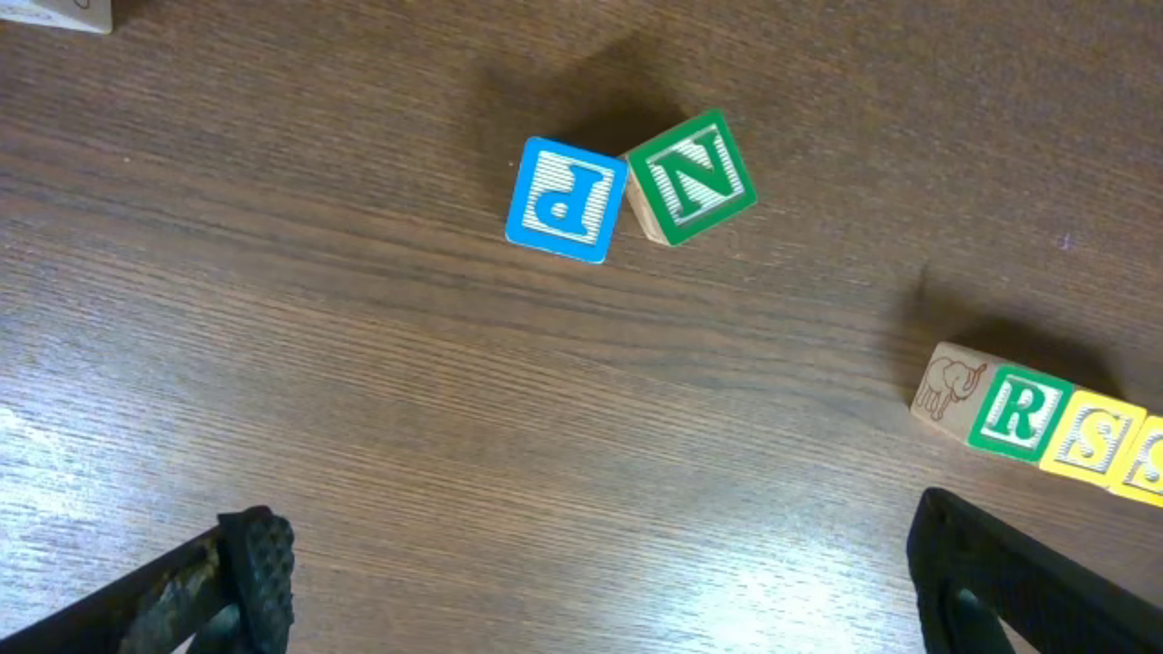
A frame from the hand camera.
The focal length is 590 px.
the depth at the blue-faced cube at (571, 180)? About 16.7 cm.
Set the gripper width for the blue-faced cube at (571, 180): how wide is it? Best guess: 2.9 cm.
